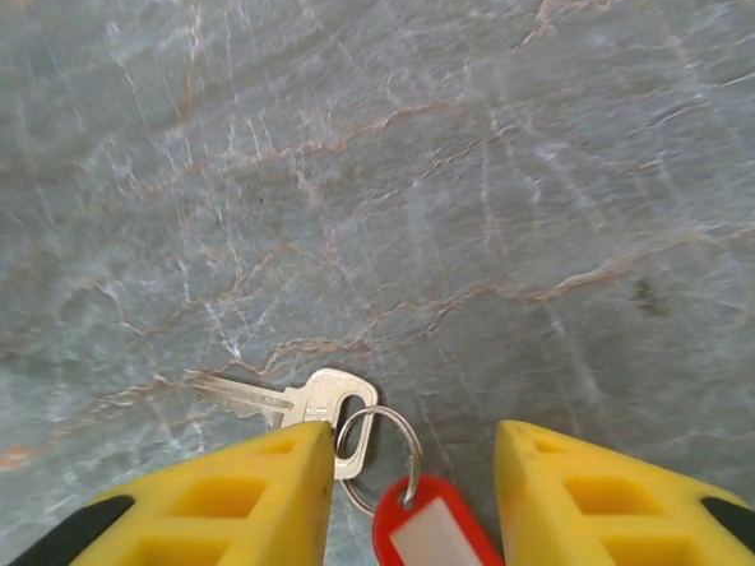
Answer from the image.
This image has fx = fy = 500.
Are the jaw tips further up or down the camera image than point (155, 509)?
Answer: up
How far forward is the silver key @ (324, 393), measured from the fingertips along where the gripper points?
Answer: 0.027 m
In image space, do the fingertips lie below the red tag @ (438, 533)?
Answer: nope
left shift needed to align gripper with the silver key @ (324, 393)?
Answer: yep
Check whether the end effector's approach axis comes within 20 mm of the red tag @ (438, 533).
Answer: nope
